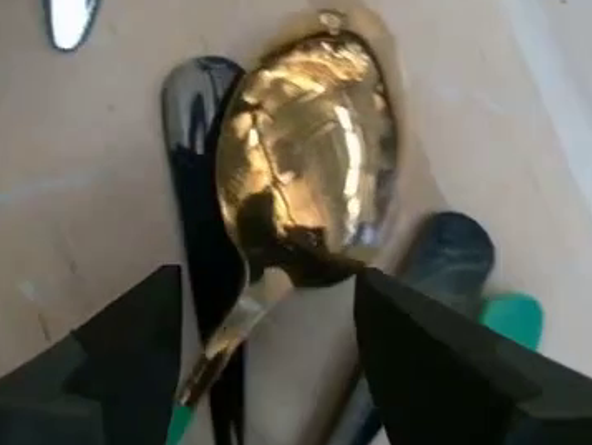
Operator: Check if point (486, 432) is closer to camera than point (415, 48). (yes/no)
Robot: Yes
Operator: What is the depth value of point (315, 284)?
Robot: Approximately 4.1 inches
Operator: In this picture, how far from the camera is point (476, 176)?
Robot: Approximately 5.2 inches
